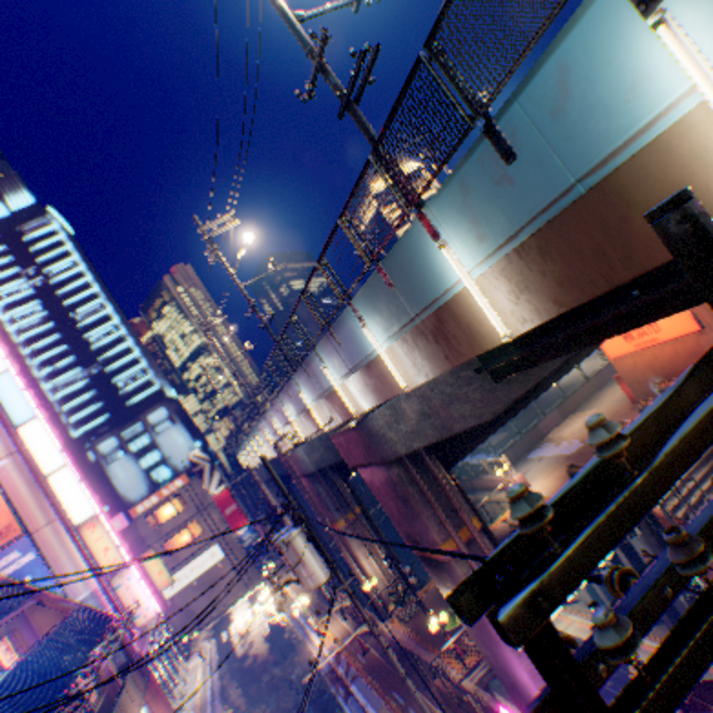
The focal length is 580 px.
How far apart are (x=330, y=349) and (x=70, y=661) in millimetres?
15320

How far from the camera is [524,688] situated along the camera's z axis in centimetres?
1736

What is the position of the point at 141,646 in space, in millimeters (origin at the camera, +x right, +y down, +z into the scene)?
(-12293, 16557, 36375)

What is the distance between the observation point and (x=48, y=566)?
34.2m

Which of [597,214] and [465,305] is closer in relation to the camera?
[597,214]

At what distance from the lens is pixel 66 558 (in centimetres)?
3453

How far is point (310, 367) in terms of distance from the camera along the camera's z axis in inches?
807

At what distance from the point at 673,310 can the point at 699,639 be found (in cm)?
1030

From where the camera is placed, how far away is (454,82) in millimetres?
6836

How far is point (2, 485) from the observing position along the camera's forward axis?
34430 mm

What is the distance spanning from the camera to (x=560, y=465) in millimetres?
32169

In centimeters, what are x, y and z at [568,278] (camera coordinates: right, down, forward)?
(277, -104, 738)

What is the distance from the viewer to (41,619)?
30391mm

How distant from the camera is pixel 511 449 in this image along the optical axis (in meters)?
38.5

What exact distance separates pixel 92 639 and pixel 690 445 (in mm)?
29055

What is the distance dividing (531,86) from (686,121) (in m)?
1.77

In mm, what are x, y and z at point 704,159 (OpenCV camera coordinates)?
(3192, -1807, 5009)

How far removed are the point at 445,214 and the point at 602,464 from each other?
23.5 feet

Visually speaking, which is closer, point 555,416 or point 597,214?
point 597,214

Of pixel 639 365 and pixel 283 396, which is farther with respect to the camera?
pixel 639 365

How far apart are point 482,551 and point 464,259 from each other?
1095 centimetres

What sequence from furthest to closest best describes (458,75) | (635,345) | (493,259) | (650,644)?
1. (635,345)
2. (650,644)
3. (493,259)
4. (458,75)

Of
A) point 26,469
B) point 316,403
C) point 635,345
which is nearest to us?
point 316,403
